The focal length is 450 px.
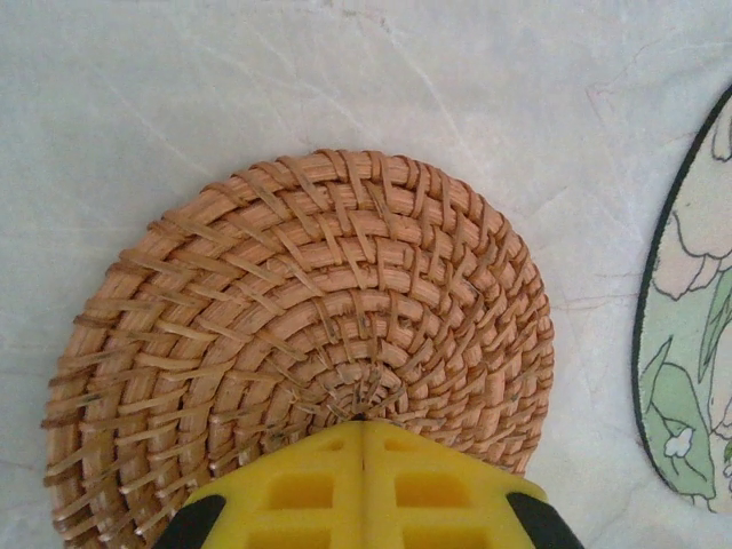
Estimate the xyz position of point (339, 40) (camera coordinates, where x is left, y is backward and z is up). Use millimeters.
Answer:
(4, -79, 42)

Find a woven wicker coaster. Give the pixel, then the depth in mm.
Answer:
(309, 299), 82 mm

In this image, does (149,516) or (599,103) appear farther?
(599,103)

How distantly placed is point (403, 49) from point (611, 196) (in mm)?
65

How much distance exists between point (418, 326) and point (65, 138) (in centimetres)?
6.8

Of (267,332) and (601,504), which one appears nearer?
(267,332)

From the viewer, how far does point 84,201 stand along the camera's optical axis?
70 mm

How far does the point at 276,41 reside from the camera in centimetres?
7.6

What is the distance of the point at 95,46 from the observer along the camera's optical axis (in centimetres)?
6.7

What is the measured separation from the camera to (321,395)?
0.284ft

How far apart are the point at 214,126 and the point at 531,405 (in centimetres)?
9.2

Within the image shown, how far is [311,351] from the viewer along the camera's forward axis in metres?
0.084

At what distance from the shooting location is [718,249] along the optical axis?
129mm

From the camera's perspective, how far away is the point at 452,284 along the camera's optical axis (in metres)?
0.090

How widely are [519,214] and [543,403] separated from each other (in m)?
0.047

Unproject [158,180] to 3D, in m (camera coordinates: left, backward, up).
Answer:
(0.033, -0.074, 0.016)

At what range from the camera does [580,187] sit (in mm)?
107
